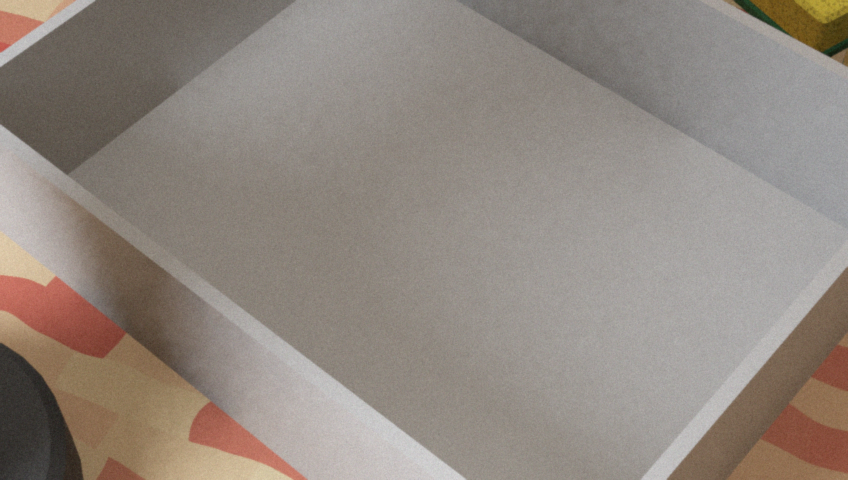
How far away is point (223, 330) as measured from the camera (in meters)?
0.437

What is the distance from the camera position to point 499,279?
51.8 cm

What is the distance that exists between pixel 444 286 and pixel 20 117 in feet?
0.541

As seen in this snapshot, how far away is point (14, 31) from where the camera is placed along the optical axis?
604mm

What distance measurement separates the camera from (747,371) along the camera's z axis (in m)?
0.413

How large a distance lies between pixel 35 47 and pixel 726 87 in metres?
0.250

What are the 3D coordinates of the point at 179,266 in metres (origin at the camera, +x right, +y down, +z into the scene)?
(-0.075, 0.008, 0.439)

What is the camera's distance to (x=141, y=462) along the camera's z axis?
1.570 feet

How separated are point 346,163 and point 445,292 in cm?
7.2

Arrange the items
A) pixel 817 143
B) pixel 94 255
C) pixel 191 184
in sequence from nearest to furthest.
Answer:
pixel 94 255, pixel 817 143, pixel 191 184

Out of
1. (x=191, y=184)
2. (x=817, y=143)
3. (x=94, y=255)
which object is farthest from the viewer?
(x=191, y=184)

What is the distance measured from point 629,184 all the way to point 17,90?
0.229m

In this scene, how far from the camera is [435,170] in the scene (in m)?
0.550

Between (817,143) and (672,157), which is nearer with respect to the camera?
(817,143)

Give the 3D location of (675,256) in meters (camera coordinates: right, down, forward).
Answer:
(0.093, 0.006, 0.523)

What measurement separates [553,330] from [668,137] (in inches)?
4.06

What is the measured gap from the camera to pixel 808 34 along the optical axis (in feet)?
1.884

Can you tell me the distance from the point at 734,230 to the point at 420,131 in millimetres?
128

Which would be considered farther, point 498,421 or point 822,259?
point 822,259

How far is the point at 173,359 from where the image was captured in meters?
0.492

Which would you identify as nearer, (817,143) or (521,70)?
(817,143)

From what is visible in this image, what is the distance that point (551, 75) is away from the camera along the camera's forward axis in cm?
58.0

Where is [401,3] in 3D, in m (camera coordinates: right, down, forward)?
(-0.010, -0.101, 0.606)
